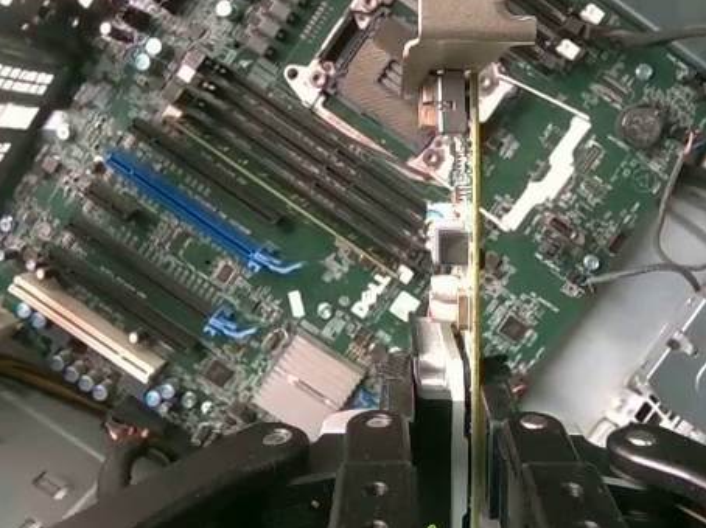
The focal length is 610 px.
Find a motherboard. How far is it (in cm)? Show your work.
Pixel: (218, 247)
Edges: (103, 29), (554, 343)
Span in pixels = √((554 - 103)² + (343 - 29)²) = 550 px
Physical span ≈ 28.1 cm
Depth = focal length · physical span / span in pixels = 610 · 28.1 / 550 = 31.2 cm
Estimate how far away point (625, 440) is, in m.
0.105
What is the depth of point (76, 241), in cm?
32.1
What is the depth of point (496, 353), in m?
0.327
